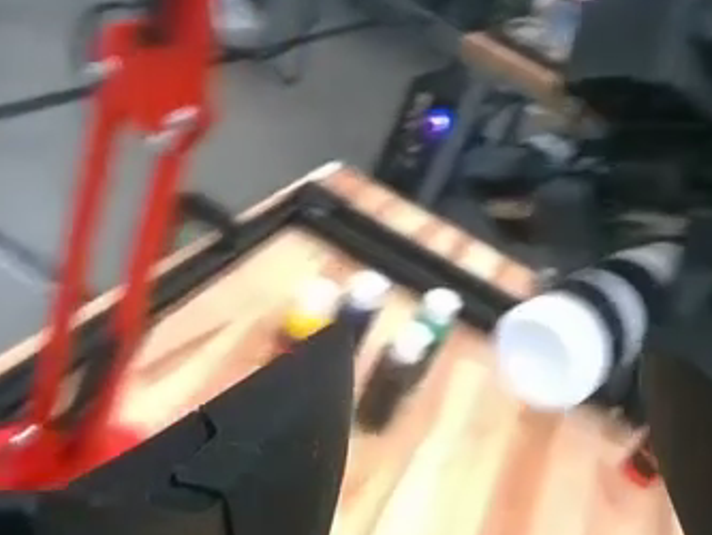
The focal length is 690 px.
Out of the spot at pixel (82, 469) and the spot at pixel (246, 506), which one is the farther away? the spot at pixel (82, 469)
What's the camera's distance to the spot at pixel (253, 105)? 314 cm
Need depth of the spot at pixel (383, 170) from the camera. 285 cm
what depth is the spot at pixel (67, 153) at 235 cm
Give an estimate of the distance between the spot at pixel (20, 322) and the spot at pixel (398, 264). 126 cm
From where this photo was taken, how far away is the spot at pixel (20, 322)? 173 cm
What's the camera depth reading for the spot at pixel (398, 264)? 79 cm
